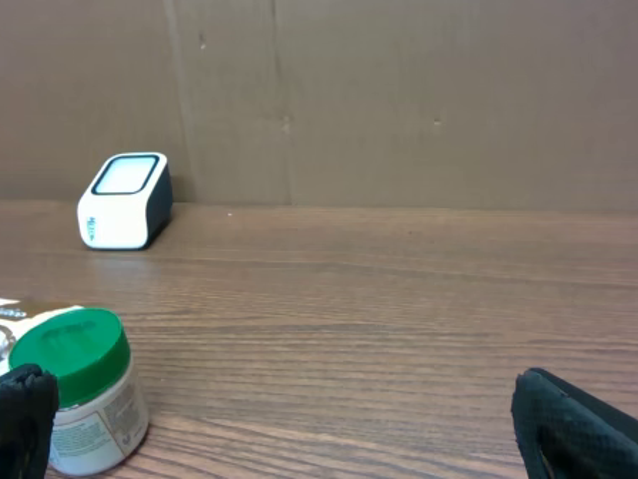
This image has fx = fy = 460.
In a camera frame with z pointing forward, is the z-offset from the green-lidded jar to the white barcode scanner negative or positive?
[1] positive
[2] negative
1
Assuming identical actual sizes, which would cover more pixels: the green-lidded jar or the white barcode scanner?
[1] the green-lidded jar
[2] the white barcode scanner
1
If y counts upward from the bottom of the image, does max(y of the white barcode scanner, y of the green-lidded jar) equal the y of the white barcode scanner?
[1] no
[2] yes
2
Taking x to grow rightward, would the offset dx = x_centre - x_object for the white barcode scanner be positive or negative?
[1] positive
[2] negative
1
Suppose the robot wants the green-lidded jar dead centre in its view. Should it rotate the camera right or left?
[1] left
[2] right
1
